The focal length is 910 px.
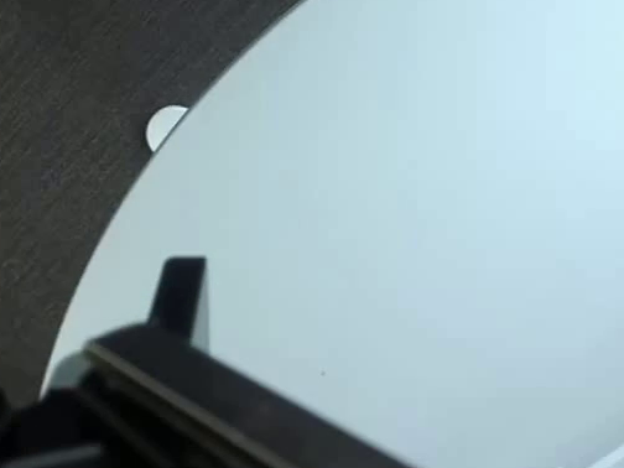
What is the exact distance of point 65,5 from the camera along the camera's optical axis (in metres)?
1.224

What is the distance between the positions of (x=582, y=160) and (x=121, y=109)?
0.862m

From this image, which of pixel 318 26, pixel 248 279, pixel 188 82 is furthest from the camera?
pixel 188 82

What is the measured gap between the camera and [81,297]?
57.2 cm

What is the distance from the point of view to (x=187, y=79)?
127.2 cm

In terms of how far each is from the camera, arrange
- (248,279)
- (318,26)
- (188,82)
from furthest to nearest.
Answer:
1. (188,82)
2. (248,279)
3. (318,26)

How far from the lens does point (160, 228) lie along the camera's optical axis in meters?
0.555

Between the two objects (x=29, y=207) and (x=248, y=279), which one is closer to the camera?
(x=248, y=279)

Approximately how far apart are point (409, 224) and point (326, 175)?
0.199 feet

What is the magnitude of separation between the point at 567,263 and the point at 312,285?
160mm

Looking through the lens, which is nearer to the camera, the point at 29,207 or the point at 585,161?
the point at 585,161

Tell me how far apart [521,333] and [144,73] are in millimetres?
823

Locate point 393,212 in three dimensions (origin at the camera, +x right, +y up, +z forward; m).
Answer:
(0.049, 0.014, 0.557)

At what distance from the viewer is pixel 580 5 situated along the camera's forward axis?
1.705ft

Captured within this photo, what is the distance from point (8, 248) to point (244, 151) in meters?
0.925

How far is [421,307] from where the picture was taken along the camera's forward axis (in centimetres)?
58.1

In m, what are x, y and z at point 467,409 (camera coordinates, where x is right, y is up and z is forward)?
(0.101, -0.114, 0.609)

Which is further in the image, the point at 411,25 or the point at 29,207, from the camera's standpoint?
the point at 29,207

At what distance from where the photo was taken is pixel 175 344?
12.2 cm

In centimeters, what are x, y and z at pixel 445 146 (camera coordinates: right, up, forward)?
(7.9, 5.3, 54.5)

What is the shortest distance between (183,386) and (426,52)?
439 mm

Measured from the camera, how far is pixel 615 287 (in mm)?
585

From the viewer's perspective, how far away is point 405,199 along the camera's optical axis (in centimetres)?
55.5
